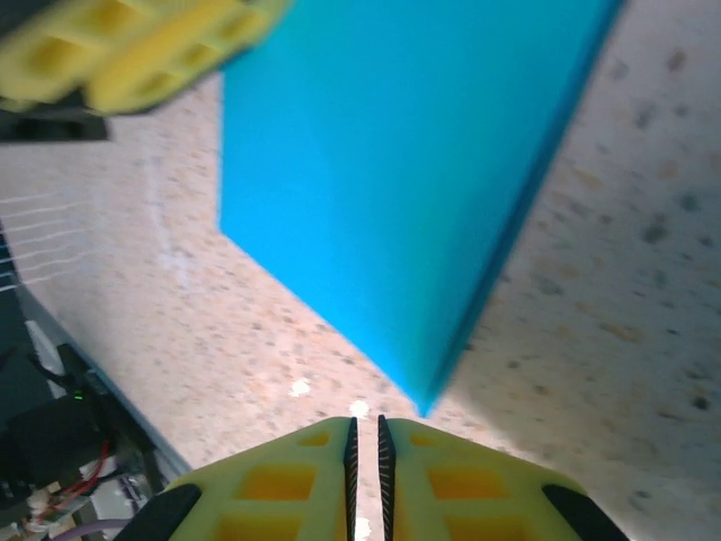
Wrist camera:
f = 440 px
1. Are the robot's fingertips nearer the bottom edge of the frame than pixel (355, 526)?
no
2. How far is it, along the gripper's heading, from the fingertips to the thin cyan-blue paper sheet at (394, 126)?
about 26 millimetres
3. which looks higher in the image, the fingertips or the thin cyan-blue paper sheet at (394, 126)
the thin cyan-blue paper sheet at (394, 126)
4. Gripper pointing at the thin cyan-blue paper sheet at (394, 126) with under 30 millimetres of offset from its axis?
no
